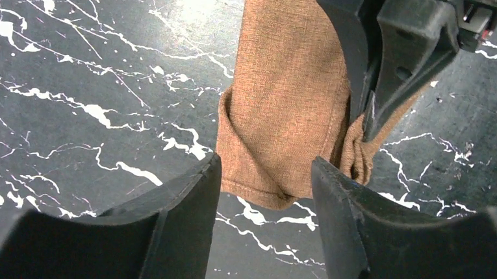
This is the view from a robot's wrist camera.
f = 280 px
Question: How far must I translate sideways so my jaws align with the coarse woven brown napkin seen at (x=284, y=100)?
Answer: 1.4cm right

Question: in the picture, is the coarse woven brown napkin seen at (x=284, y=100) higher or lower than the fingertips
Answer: higher

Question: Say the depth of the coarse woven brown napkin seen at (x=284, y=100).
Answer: 21.0cm

